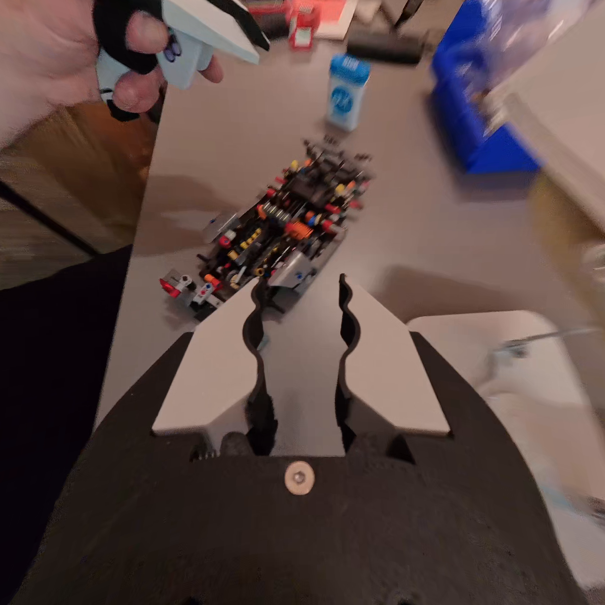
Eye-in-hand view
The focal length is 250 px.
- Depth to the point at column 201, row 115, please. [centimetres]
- 38.5 cm
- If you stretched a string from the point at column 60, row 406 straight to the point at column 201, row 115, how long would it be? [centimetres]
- 42.6 cm
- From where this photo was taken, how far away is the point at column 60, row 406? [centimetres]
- 27.8 cm
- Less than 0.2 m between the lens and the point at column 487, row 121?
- no
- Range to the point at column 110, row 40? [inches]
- 6.8 in
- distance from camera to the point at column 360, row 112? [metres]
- 0.398 m
